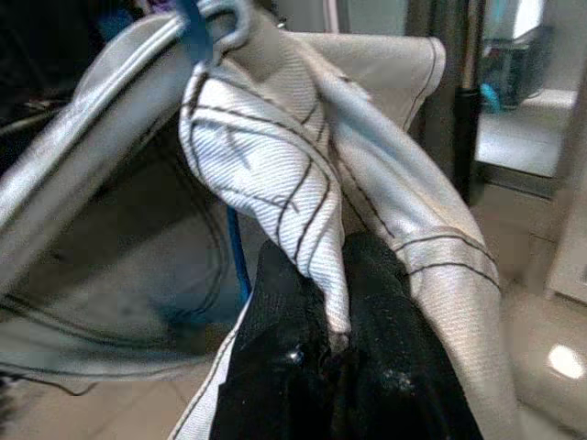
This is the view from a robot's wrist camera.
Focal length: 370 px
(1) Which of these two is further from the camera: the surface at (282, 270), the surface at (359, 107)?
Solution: The surface at (359, 107)
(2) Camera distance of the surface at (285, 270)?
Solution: 7.0 cm
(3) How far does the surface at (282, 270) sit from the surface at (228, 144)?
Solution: 2.7 cm
